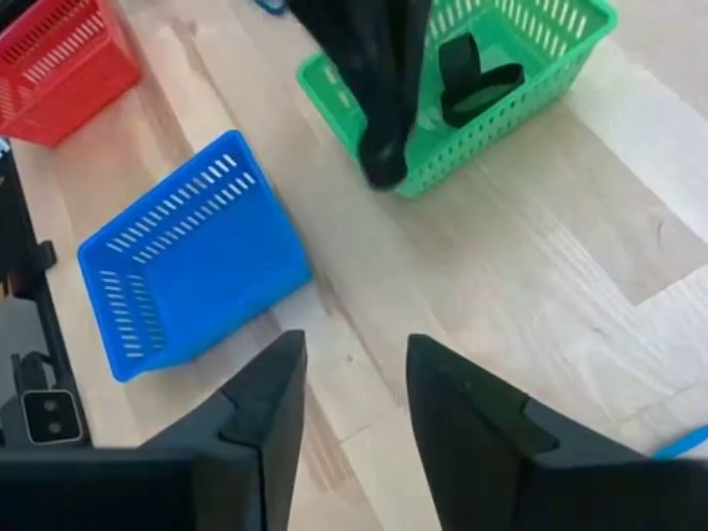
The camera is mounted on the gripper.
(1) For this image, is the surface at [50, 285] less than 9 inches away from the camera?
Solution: No.
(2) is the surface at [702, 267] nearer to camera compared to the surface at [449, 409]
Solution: No.
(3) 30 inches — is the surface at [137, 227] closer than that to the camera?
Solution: Yes.
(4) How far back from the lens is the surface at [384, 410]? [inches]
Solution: 11.7
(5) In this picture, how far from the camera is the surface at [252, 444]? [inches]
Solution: 2.3
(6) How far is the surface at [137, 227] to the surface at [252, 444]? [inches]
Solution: 12.8
